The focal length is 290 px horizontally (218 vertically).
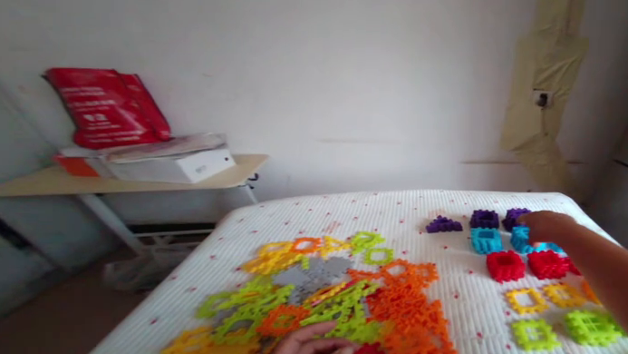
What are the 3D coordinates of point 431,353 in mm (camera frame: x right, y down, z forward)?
(122, 271, 283)

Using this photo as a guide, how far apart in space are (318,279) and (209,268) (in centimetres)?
20.3

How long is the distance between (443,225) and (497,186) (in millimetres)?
927

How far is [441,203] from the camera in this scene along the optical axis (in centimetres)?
65.3

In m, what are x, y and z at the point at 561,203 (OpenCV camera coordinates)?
(0.575, 0.072, 0.531)

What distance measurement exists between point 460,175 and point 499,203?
0.628m

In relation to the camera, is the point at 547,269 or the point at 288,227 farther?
the point at 288,227

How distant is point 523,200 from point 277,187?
1.087 metres

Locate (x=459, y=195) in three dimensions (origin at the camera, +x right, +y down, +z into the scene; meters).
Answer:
(0.361, 0.055, 0.677)

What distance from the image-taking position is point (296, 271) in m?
0.494

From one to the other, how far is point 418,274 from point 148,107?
141.9 cm

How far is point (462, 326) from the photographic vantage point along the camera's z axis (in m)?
0.316

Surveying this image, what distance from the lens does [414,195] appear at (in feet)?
2.358

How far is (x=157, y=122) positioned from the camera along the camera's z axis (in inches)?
59.86

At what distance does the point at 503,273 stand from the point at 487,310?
80mm

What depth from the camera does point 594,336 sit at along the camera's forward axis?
0.714 ft

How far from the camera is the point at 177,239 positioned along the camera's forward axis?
197.3 centimetres

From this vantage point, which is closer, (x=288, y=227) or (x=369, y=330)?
(x=369, y=330)

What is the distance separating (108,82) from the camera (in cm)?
144.9

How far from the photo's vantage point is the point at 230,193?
5.095 ft
